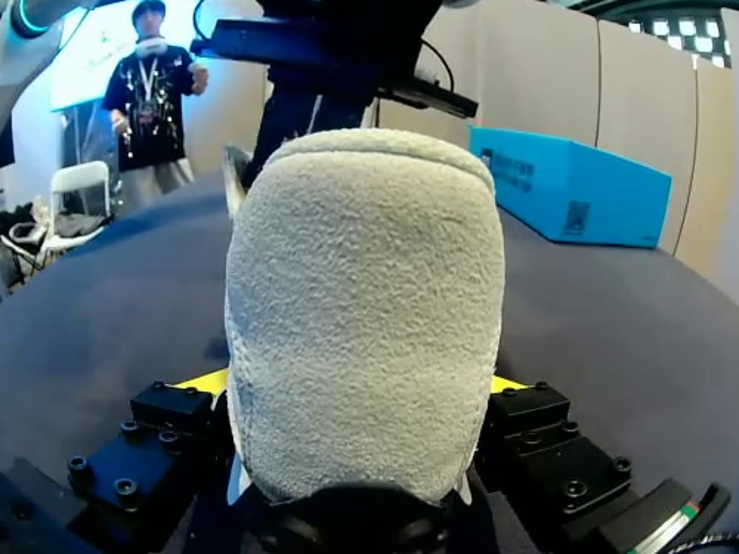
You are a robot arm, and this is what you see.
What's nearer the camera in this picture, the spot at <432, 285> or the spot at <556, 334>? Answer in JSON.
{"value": "spot at <432, 285>"}

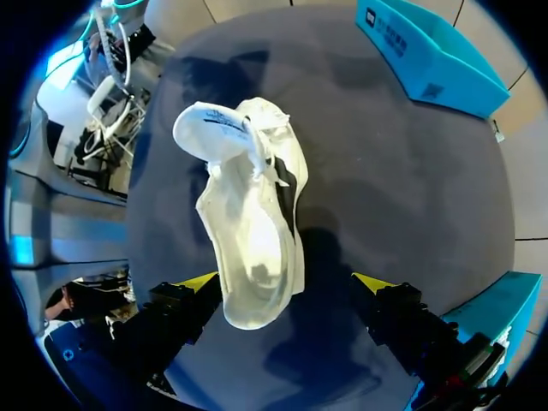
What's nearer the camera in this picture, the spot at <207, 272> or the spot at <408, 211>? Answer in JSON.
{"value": "spot at <408, 211>"}

